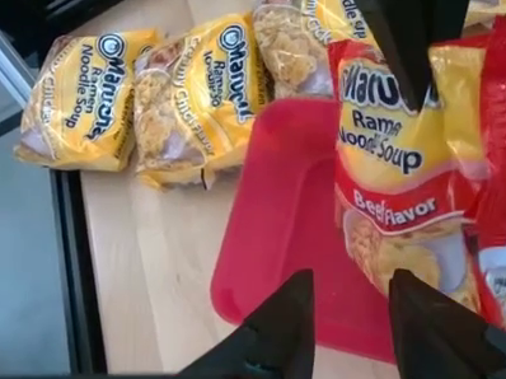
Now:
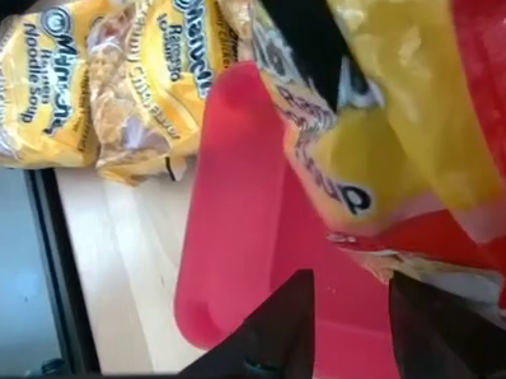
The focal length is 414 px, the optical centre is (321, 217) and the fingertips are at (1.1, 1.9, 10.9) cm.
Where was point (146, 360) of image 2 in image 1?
[155, 355]
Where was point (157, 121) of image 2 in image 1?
[197, 138]
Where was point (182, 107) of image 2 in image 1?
[220, 128]
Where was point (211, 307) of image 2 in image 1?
[238, 295]
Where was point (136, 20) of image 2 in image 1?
[185, 53]
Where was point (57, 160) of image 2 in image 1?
[94, 163]
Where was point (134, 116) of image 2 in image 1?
[176, 131]
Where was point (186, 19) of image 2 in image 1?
[229, 58]
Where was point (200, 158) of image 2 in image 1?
[243, 169]
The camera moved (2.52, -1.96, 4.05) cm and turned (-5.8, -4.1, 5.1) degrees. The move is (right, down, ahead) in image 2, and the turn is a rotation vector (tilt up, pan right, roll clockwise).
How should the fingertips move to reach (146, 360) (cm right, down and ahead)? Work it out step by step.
Match in image 1: (155, 355)
Lens distortion: small
With the camera's turn undone = (155, 355) rotated by (5.8, 4.1, -5.1) degrees = (203, 319)
Shift in x = 203 - 146 = 57 px
Pixels from centre = 203 - 321 = -118 px
Depth = (focal length * move right - pixels from centre * move ahead) / shift = (414 * 2.52 - (-118) * 4.05) / 57 = (1043.28 - (-477.9)) / 57 = 1521.18 / 57 = 26.7 cm
Right of the camera = (x - centre x) * depth / focal length = (146 - 321) * 26.7 / 414 = -11.3 cm
Down from the camera = (y - centre y) * depth / focal length = (360 - 217) * 26.7 / 414 = 9.2 cm
From the fingertips = (right, down, depth) - fingertips = (-11.3, 9.2, 26.7) - (1.1, 1.9, 10.9) = (-12.4, 7.3, 15.8) cm
If I closed now, would that point be between the fingertips? no
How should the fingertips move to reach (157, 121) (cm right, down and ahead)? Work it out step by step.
Match in image 1: (197, 138)
Lens distortion: small
With the camera's turn undone = (197, 138) rotated by (5.8, 4.1, -5.1) degrees = (218, 106)
Shift in x = 218 - 157 = 61 px
Pixels from centre = 218 - 321 = -103 px
Depth = (focal length * move right - pixels from centre * move ahead) / shift = (414 * 2.52 - (-103) * 4.05) / 61 = (1043.28 - (-417.15)) / 61 = 1460.43 / 61 = 23.9 cm
Right of the camera = (x - centre x) * depth / focal length = (157 - 321) * 23.9 / 414 = -9.5 cm
Down from the camera = (y - centre y) * depth / focal length = (121 - 217) * 23.9 / 414 = -5.5 cm
From the fingertips = (right, down, depth) - fingertips = (-9.5, -5.5, 23.9) - (1.1, 1.9, 10.9) = (-10.6, -7.4, 13.0) cm
If I closed now, would that point be between the fingertips? no
